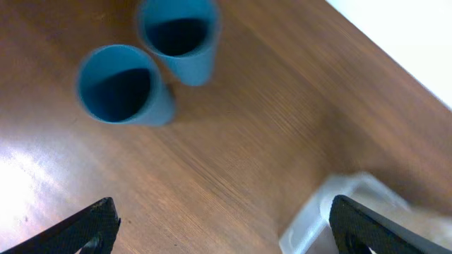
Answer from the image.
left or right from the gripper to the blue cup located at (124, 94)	Left.
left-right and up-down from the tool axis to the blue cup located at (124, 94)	Left: 162 mm and down: 41 mm.
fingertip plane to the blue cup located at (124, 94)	277 mm.
